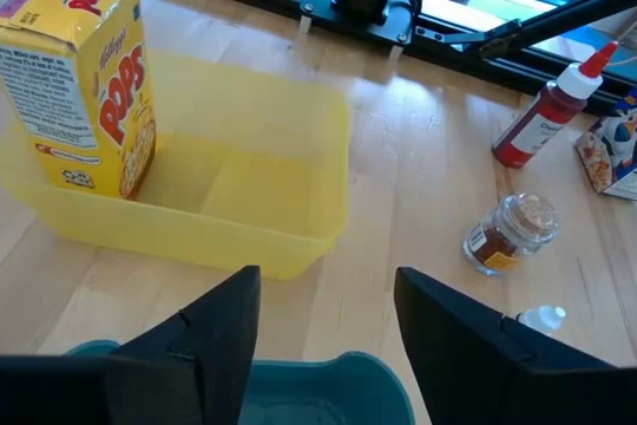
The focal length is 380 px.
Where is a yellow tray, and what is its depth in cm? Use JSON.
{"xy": [242, 204], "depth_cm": 28.1}
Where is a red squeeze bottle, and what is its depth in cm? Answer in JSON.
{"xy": [562, 98], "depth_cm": 30.4}
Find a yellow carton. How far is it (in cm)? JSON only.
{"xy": [64, 45], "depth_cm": 15.6}
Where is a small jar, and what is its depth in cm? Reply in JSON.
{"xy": [517, 228], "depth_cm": 25.1}
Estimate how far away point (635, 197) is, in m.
0.36
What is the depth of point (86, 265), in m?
0.23
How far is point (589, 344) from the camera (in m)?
0.27
